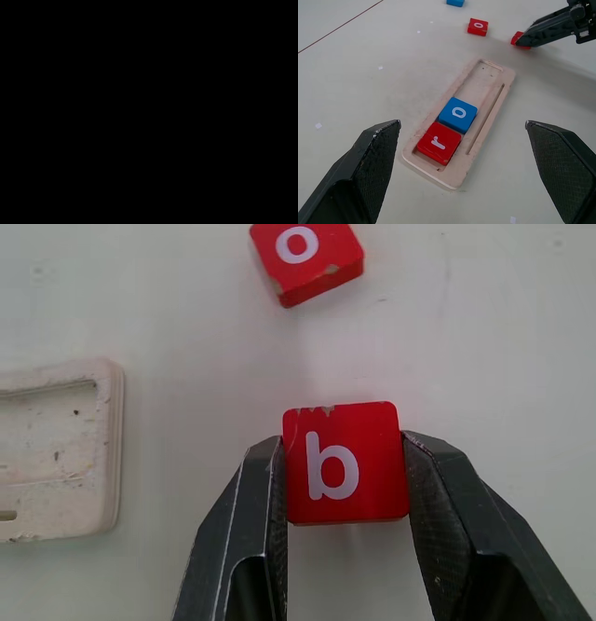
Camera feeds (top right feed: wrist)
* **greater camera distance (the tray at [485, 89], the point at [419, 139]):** tray at [485, 89]
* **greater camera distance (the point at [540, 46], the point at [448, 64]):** point at [540, 46]
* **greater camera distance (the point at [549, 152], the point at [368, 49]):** point at [368, 49]
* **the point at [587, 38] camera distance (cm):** 21.9
